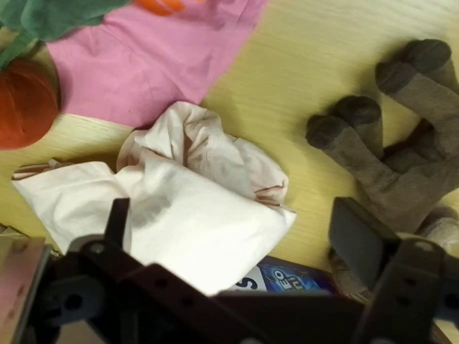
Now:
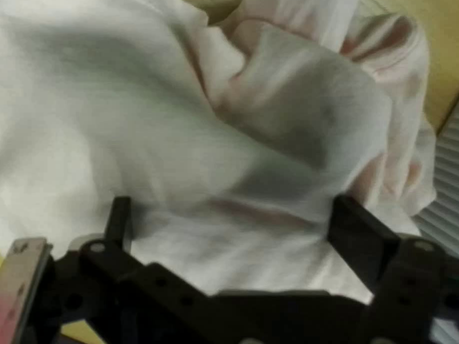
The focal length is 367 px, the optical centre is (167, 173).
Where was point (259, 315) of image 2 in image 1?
on the gripper
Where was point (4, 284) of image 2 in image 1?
on the gripper
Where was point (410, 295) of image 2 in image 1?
on the gripper
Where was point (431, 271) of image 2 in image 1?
on the gripper
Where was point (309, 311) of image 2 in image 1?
on the gripper
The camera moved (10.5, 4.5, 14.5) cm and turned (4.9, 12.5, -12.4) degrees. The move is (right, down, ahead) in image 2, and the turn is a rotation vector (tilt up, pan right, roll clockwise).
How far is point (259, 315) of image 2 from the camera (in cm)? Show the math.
Same point in image 1: it moves with the camera, so can't triangulate
Depth: about 8.7 cm
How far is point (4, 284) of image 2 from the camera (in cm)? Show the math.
Same point in image 1: it moves with the camera, so can't triangulate
Depth: about 9.4 cm
